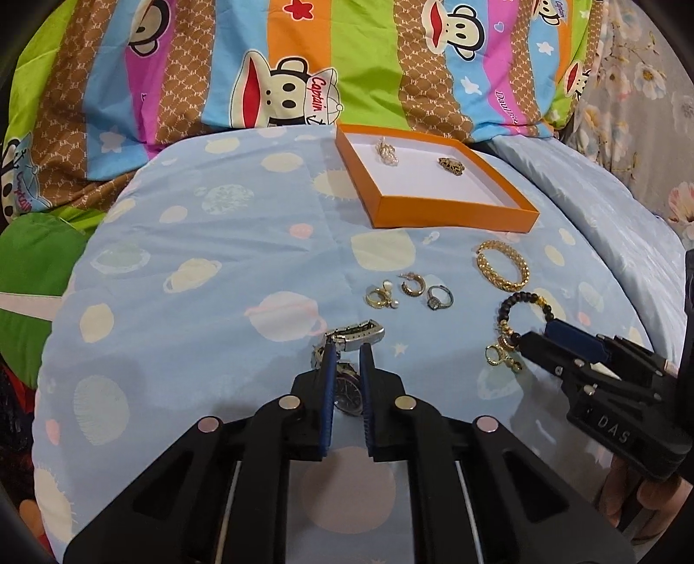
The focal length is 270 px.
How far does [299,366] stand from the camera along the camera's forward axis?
14.1 centimetres

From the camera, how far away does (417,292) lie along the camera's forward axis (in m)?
0.183

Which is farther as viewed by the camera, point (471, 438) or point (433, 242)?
point (433, 242)

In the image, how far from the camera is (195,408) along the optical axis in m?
0.114

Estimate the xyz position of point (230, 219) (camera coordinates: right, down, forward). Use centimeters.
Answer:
(-10.0, -5.4, 21.1)

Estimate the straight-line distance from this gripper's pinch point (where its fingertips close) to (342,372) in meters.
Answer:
0.012

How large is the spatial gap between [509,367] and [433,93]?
0.569 meters

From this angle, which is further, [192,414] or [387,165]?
[387,165]

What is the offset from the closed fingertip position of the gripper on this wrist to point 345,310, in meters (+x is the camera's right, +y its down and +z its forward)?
(-0.001, -0.017, 0.038)

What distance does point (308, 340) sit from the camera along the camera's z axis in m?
0.152

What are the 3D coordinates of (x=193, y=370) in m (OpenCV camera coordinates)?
(-0.087, 0.050, 0.128)

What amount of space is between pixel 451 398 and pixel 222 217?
0.224 meters

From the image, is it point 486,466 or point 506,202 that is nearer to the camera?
point 486,466

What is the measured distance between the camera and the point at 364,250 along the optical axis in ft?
0.670

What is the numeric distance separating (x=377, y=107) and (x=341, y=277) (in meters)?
0.455

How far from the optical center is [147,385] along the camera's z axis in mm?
114

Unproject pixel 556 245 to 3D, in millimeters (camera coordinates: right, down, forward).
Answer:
(273, -47, 266)

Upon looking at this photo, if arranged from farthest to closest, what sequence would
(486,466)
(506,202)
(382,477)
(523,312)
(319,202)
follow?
(506,202) > (319,202) > (523,312) > (382,477) > (486,466)

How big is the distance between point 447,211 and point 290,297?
15.5cm

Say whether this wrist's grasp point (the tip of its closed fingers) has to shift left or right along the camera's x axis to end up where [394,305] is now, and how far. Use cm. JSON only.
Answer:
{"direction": "right", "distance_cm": 3.2}

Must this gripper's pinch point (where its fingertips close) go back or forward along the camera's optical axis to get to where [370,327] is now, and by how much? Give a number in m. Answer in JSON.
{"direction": "forward", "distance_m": 0.024}

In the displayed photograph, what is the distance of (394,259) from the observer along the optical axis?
203 mm

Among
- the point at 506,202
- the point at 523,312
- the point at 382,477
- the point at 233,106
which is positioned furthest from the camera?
the point at 233,106

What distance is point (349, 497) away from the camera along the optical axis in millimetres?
98

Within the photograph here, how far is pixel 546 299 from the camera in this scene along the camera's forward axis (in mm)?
198

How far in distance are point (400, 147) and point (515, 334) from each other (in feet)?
1.045

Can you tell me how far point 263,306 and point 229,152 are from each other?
251 millimetres
